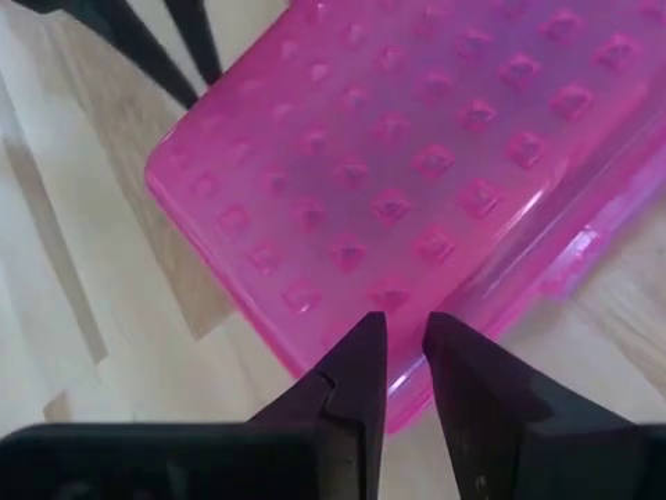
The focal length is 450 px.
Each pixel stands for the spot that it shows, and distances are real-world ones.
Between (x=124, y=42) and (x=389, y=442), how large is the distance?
0.168 meters

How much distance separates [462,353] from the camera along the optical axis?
0.267ft

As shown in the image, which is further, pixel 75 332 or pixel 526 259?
pixel 75 332

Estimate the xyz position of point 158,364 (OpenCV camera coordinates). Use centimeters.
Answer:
(-7.8, 5.1, 20.9)

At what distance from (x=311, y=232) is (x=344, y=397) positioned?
0.223 feet

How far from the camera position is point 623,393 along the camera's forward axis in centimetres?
13.9

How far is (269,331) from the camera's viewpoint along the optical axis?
4.89 inches

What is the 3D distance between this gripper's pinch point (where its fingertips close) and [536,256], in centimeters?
4.0

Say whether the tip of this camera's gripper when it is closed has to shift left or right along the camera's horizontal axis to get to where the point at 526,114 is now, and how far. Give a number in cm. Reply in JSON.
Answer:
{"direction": "right", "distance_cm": 3.2}

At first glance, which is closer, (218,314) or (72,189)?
(218,314)

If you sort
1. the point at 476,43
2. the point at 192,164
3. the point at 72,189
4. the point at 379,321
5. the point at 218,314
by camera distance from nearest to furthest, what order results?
the point at 379,321, the point at 476,43, the point at 192,164, the point at 218,314, the point at 72,189

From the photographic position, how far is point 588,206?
0.370ft

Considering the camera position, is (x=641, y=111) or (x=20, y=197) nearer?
(x=641, y=111)

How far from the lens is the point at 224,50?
0.251m

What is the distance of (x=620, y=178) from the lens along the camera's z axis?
0.112 metres

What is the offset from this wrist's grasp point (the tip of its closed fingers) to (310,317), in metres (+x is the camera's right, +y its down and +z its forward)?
(-0.025, -0.001, 0.013)

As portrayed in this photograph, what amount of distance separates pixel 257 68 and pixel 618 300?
0.144 meters

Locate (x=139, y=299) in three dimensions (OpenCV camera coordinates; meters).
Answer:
(-0.092, 0.024, 0.223)

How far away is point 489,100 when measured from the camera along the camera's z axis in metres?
0.119

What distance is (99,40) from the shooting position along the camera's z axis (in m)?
0.296

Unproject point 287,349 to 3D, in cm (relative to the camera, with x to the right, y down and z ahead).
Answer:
(-1.2, 2.6, 12.1)

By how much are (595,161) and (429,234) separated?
45 millimetres

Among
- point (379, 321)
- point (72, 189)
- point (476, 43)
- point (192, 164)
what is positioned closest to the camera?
point (379, 321)

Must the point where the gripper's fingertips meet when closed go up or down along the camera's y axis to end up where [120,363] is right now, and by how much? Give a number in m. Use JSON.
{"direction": "down", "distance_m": 0.033}

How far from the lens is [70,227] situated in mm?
256

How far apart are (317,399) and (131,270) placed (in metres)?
0.192

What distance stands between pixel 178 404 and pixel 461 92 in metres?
0.168
